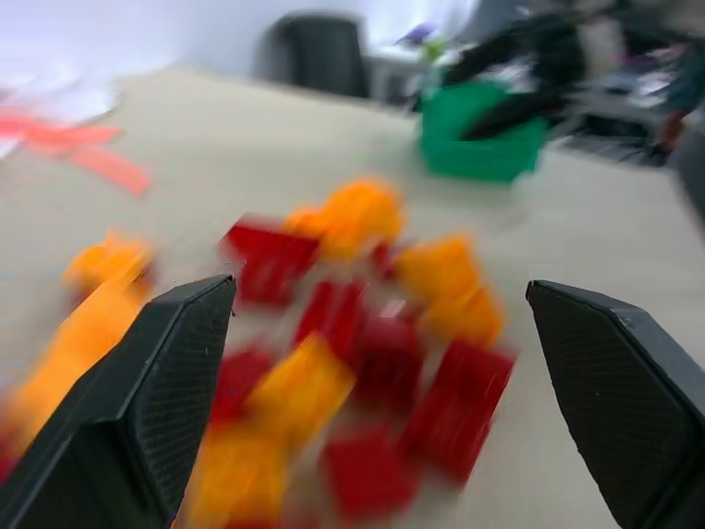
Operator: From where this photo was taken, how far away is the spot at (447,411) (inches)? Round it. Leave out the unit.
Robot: 7
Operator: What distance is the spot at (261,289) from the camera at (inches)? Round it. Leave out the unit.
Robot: 10
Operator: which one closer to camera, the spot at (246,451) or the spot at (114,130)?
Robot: spot at (246,451)
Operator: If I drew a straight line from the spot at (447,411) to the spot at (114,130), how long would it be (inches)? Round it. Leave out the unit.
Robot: 19
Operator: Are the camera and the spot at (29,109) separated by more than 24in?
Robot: No.
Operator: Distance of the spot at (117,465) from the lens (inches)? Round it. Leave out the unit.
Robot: 2
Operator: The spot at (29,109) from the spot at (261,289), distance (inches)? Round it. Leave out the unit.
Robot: 15
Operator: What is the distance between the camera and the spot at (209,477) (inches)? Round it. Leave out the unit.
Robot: 6
